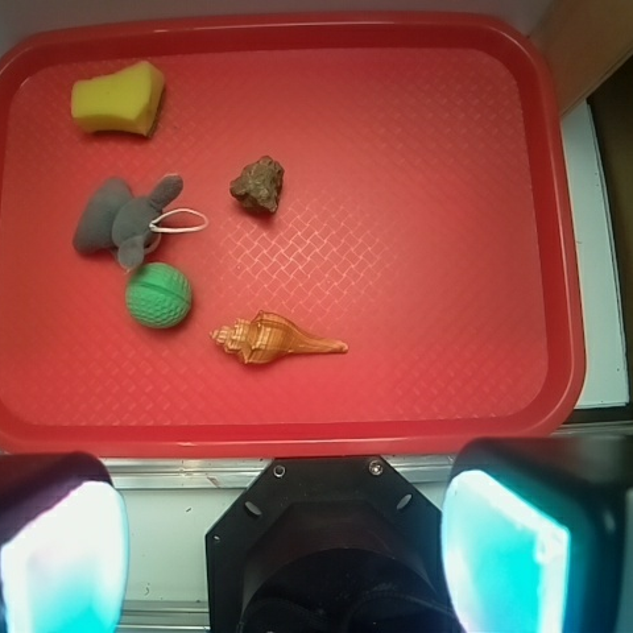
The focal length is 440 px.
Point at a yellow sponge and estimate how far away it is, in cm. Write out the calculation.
Pixel: (118, 102)
Edges: (71, 93), (161, 100)
Apparent span = √((161 - 71)² + (100 - 93)²) = 90 px
True span ≈ 5.8 cm
Depth = focal length × true span / apparent span = 440 × 5.8 / 90 = 28.4 cm
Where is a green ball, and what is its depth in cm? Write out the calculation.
Pixel: (158, 294)
Edges: (125, 296), (191, 296)
Apparent span = 191 - 125 = 66 px
True span ≈ 3.9 cm
Depth = focal length × true span / apparent span = 440 × 3.9 / 66 = 26.0 cm
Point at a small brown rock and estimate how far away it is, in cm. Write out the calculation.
Pixel: (259, 183)
Edges: (242, 208), (282, 167)
Apparent span = √((282 - 242)² + (208 - 167)²) = 57 px
True span ≈ 3.5 cm
Depth = focal length × true span / apparent span = 440 × 3.5 / 57 = 27.0 cm
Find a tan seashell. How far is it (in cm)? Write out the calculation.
Pixel: (272, 340)
Edges: (275, 314), (281, 358)
Apparent span = √((281 - 275)² + (358 - 314)²) = 44 px
True span ≈ 2.7 cm
Depth = focal length × true span / apparent span = 440 × 2.7 / 44 = 27.0 cm
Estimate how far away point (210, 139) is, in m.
0.300
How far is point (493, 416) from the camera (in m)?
0.279
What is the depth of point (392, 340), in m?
0.285
